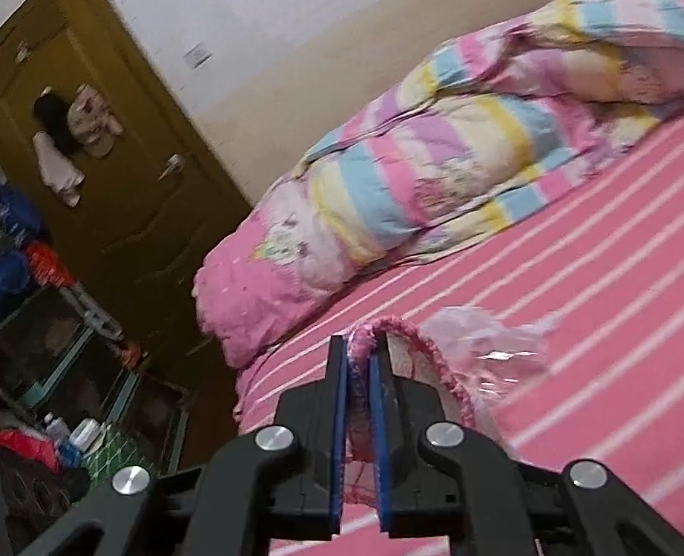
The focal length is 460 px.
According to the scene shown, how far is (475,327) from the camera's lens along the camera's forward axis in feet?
1.739

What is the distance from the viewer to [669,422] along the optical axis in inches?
12.04

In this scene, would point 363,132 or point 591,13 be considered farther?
point 363,132

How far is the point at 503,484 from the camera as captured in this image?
0.217ft

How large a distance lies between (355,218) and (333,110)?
113.6 cm

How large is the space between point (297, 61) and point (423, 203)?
1.239 m

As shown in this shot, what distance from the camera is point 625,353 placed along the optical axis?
39.2 cm

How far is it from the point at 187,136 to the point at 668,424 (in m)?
1.847

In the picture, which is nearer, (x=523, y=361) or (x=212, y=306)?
(x=523, y=361)

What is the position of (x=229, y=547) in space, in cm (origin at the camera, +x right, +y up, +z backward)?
(-1.6, -3.9, -5.7)

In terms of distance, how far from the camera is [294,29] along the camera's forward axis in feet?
5.464

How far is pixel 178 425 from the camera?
1928 millimetres

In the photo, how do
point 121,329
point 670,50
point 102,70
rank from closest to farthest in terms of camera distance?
1. point 670,50
2. point 102,70
3. point 121,329

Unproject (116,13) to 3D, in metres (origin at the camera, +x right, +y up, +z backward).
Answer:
(-0.964, 1.083, -1.515)

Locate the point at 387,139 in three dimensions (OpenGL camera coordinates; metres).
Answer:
(0.090, 0.272, -0.872)

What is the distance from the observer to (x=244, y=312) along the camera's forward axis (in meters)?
0.888

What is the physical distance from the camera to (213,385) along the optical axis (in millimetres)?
2149

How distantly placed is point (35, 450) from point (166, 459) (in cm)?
64.6

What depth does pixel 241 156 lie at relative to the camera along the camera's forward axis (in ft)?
6.051

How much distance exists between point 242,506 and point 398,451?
0.030 m

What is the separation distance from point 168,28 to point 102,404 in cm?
155.3

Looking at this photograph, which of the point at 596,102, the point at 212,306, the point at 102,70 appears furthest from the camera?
the point at 102,70

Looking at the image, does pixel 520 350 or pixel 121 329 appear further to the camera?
pixel 121 329
